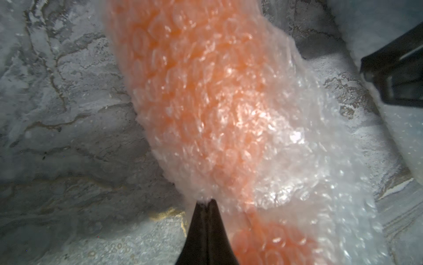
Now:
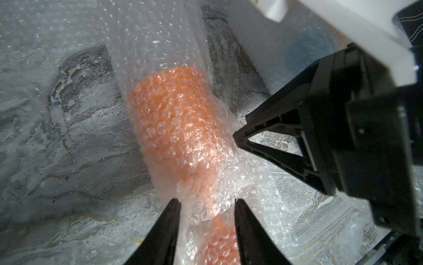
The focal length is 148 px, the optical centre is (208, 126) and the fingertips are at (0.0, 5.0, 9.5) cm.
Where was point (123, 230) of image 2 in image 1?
[135, 202]
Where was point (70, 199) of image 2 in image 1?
[65, 157]
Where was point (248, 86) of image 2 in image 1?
[307, 22]
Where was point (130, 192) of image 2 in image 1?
[142, 155]
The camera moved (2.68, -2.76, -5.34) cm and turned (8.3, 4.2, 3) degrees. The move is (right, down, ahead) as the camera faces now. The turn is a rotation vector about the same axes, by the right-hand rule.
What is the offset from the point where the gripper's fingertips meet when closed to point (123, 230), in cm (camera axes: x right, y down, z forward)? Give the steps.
In image 1: (135, 202)
Lens distortion: small, but non-square pixels can throw off triangulation
Estimated depth ≈ 16.5 cm
Right of the camera ≈ -9.4 cm
Down from the camera ≈ 10.9 cm
From the fingertips = (right, down, depth) − fingertips = (-9.4, 10.9, 16.5) − (0.0, 5.0, 9.5) = (-9.4, 5.9, 7.0) cm
Between the fingers? no
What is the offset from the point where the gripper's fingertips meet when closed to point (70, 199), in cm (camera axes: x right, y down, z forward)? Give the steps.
In image 1: (65, 157)
Lens distortion: small
With the camera's turn undone = (65, 157) rotated by (-8.3, -4.2, -3) degrees = (37, 193)
Disparity in x = 37 − 70 = -33 px
Pixels from centre = 37 − 208 = -171 px
Depth = (focal length × move right − pixels from centre × move ahead) / disparity = (148 × 2.68 − (-171) × (-5.34)) / (-33) = (396.64 − 913.14) / (-33) = -516.5 / (-33) = 15.7 cm
Right of the camera ≈ -14.7 cm
Down from the camera ≈ 7.3 cm
From the fingertips = (right, down, depth) − fingertips = (-14.7, 7.3, 15.7) − (0.0, 5.0, 9.5) = (-14.7, 2.3, 6.2) cm
Between the fingers? no
